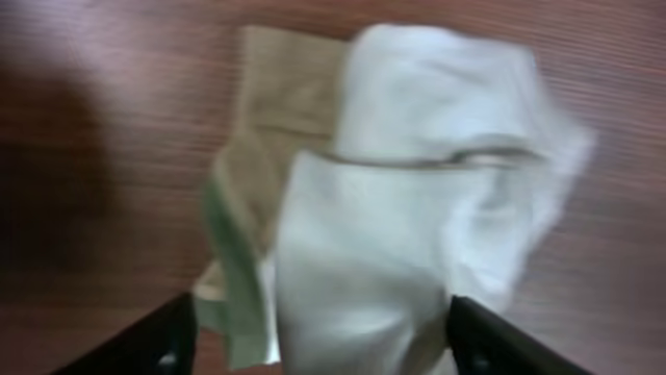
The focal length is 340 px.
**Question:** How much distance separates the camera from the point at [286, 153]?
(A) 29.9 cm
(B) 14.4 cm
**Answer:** (B)

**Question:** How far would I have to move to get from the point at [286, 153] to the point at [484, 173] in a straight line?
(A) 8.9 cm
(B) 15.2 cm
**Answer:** (A)

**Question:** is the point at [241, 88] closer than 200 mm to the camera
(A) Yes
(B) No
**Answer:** (A)

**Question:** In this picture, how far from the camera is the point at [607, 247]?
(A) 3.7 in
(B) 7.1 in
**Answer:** (B)

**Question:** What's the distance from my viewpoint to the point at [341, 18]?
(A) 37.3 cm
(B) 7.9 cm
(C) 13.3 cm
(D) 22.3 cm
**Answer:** (C)

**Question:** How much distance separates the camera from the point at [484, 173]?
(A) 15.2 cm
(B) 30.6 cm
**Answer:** (A)

